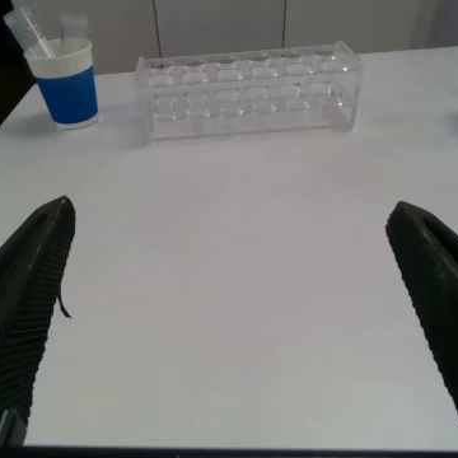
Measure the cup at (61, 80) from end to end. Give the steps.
Actual span ≈ 10.9 cm
Endpoints: (57, 39), (66, 129)
Span in pixels = √((66 − 57)² + (129 − 39)²) = 90 px
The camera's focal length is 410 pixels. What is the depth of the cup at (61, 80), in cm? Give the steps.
Depth = focal length × actual span / span in pixels = 410 × 10.9 / 90 = 49.7 cm
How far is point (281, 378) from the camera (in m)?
0.243
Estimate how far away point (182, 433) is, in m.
0.223
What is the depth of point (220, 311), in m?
0.284
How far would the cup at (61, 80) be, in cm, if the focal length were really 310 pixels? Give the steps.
Depth = focal length × actual span / span in pixels = 310 × 10.9 / 90 = 37.5 cm
